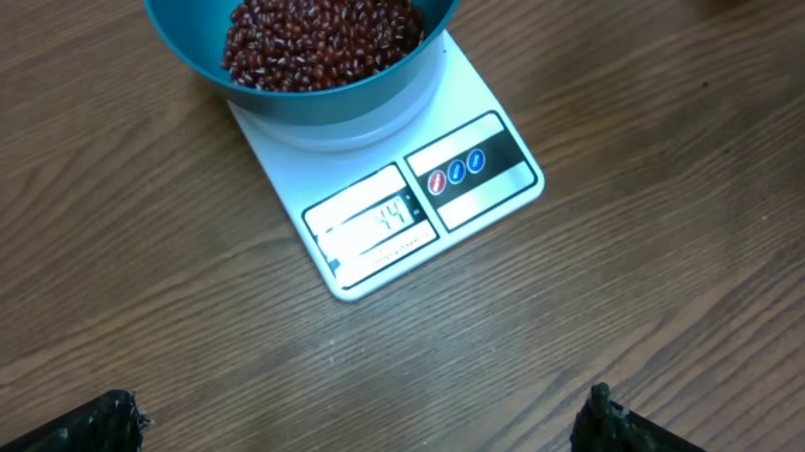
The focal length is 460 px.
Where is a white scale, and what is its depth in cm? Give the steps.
Position in the image: (394, 181)
Opposite edges: (284, 207), (492, 93)
Span in the image = √((492 - 284)² + (207 - 93)²) = 237 px
Actual span ≈ 15.2 cm
Distance = focal length × actual span / span in the image = 460 × 15.2 / 237 = 29.5 cm
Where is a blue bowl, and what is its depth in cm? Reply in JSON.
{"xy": [189, 21], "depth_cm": 25.7}
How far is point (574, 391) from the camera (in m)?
0.270
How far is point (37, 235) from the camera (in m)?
0.307
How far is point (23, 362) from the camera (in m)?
0.287
